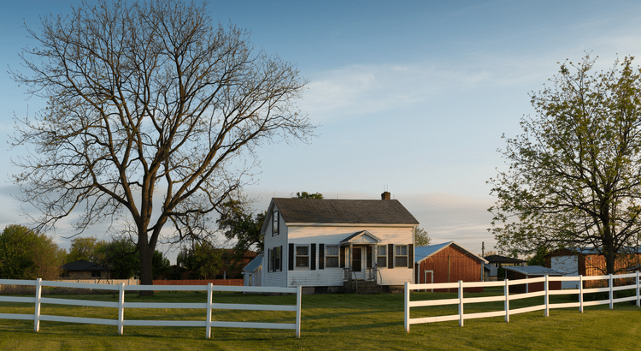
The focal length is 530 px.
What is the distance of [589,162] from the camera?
25219mm

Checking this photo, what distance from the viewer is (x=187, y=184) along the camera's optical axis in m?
28.3

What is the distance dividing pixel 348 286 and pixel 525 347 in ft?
65.4

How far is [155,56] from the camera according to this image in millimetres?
27078

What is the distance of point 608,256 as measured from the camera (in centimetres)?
2603

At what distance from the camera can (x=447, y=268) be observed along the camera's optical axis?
137 feet

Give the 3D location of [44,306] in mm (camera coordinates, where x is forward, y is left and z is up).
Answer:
(20328, 10633, -5061)

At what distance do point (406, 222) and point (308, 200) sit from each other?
21.6 feet

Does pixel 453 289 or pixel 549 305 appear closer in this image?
pixel 549 305

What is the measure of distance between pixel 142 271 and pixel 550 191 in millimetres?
21050

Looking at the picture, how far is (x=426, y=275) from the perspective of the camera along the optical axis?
41.2 m

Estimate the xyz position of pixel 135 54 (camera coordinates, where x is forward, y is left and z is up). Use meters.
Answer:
(26.59, 9.34, 6.10)

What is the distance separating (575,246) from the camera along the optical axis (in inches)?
1032

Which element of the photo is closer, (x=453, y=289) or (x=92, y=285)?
(x=92, y=285)

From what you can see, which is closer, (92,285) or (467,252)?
(92,285)

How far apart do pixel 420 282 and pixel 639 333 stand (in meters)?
27.6

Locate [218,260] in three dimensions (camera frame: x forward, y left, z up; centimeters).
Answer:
(5841, 1132, -943)

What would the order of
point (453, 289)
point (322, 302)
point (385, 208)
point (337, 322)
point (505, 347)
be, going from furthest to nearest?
point (453, 289), point (385, 208), point (322, 302), point (337, 322), point (505, 347)

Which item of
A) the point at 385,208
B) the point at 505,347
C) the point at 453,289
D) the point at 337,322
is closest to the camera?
the point at 505,347

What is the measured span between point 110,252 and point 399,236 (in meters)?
16.9

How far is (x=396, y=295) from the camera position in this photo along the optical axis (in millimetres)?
28234

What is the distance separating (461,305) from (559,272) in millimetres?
34803

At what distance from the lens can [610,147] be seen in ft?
83.0
